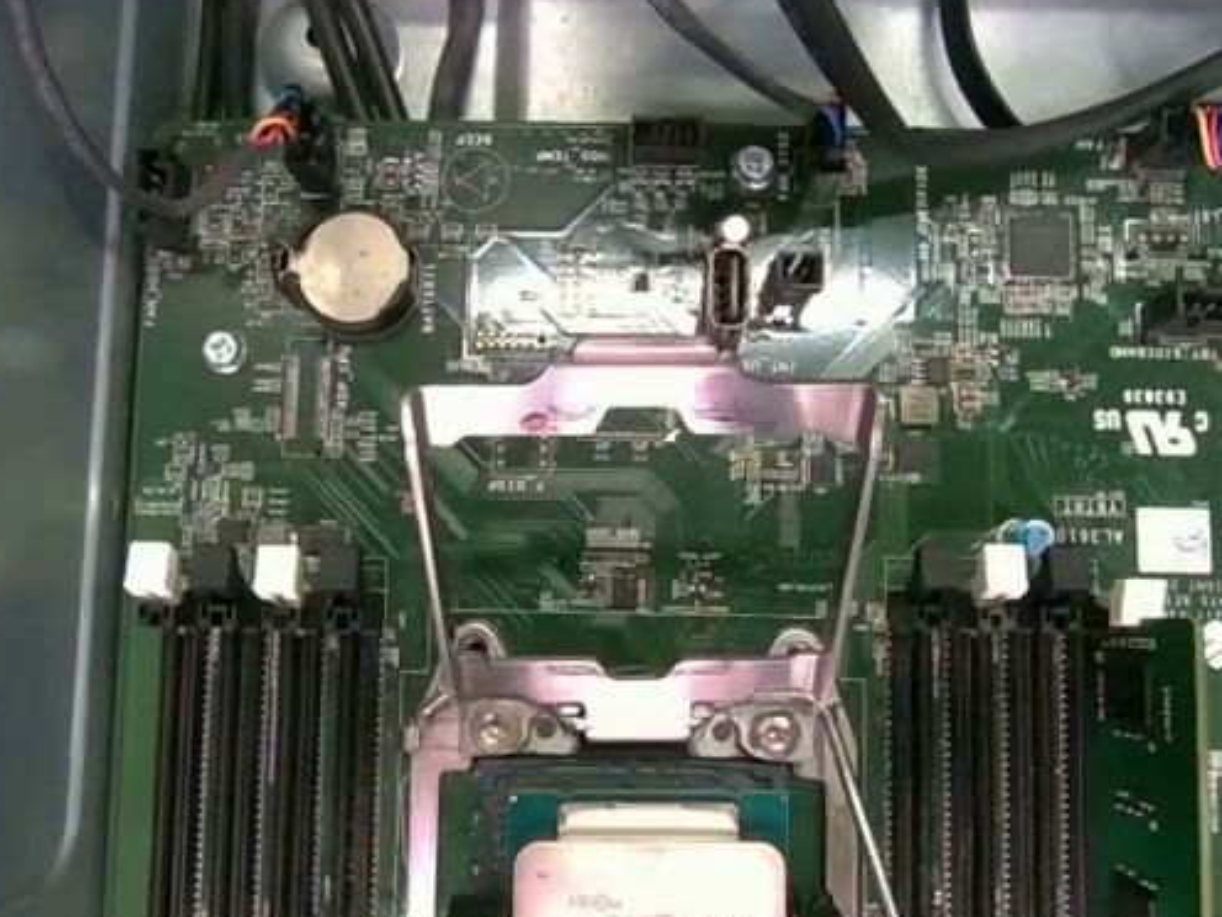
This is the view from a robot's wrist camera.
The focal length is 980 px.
(1) Please check if the white sticker @ (1173, 538)'s width goes beyond 2.8 centimetres. Reply YES or NO.
Solution: NO
(2) In this picture, how far from the camera is the white sticker @ (1173, 538)? Give it in cm. Just the number.
Solution: 17.0
